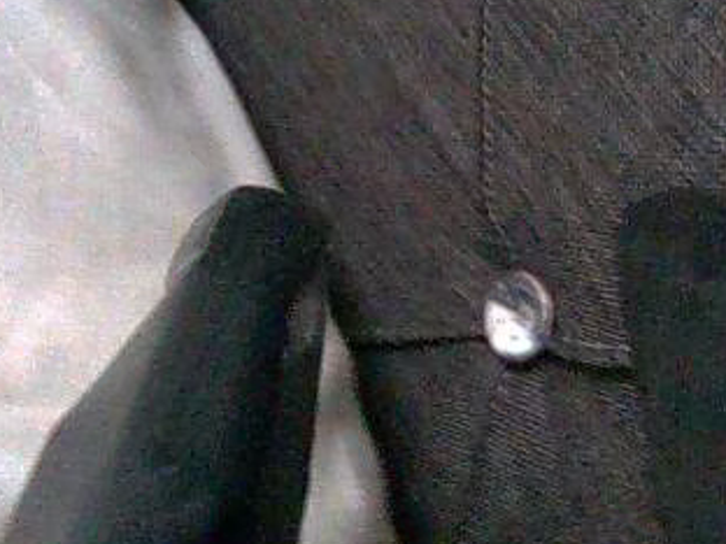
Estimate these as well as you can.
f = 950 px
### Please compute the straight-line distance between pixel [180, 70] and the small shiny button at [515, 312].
It comes to 10.9 cm.

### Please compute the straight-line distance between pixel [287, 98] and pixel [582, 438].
It comes to 12.8 cm.

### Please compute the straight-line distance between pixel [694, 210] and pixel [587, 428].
It comes to 8.5 cm.

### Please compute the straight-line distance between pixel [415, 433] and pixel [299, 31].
It comes to 10.9 cm.

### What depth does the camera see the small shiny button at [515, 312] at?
About 18.2 cm from the camera.

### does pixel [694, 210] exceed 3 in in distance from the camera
yep

